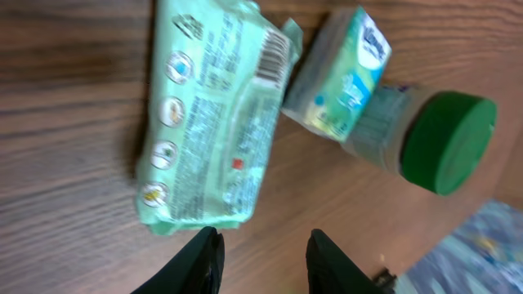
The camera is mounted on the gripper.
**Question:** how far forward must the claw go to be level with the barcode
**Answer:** 0.071 m

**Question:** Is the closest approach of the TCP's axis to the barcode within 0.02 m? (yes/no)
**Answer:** no

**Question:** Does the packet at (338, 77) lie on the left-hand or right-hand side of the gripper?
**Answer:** right

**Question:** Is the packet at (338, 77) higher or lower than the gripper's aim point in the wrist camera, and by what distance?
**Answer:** 0.040 m up

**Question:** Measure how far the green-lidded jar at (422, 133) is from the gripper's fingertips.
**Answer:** 0.121 m

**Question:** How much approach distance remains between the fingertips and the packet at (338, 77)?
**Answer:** 0.091 m

